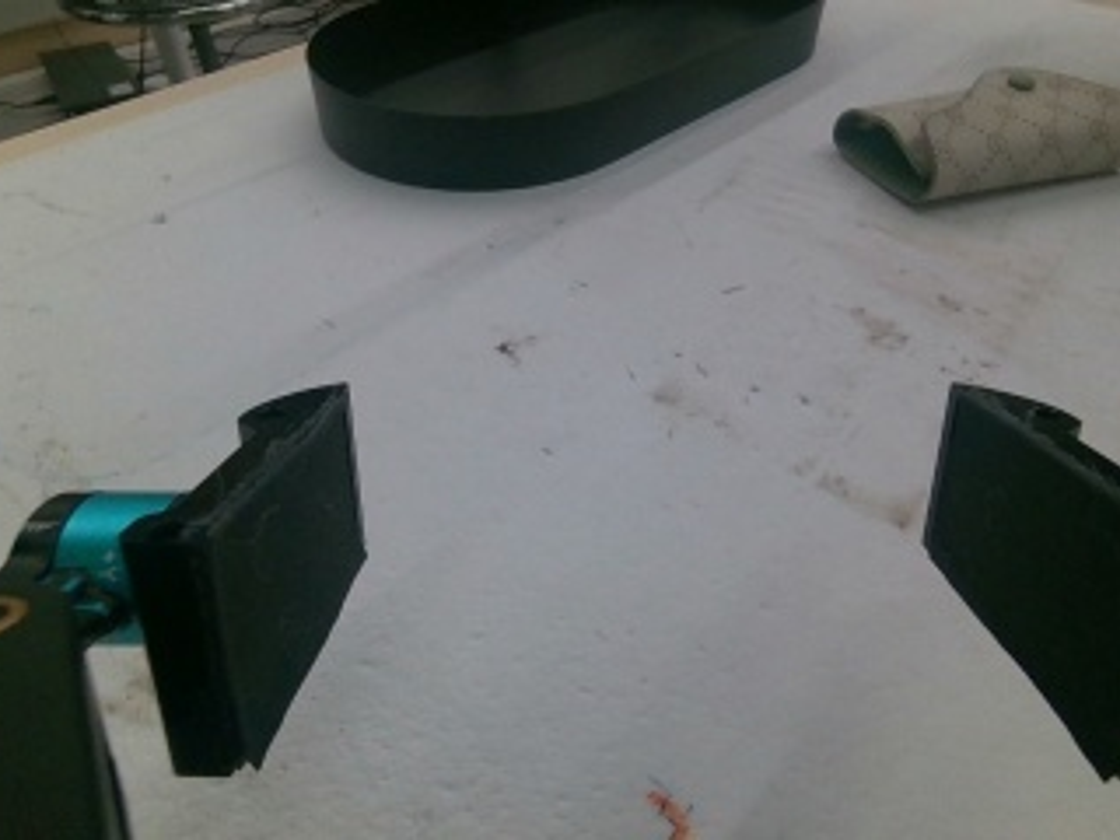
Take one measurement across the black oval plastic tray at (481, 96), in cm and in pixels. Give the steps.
True size: about 20.4 cm
Edge pixels: (316, 94), (747, 94)
Apparent size = 747 - 316 = 431 px
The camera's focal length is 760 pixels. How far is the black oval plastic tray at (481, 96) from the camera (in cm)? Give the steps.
Distance = focal length * true size / apparent size = 760 * 20.4 / 431 = 36.0 cm
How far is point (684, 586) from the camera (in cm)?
17.1
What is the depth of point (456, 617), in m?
0.16
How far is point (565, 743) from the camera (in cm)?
14.4
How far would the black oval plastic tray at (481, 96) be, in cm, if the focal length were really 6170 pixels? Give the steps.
Distance = focal length * true size / apparent size = 6170 * 20.4 / 431 = 292.0 cm
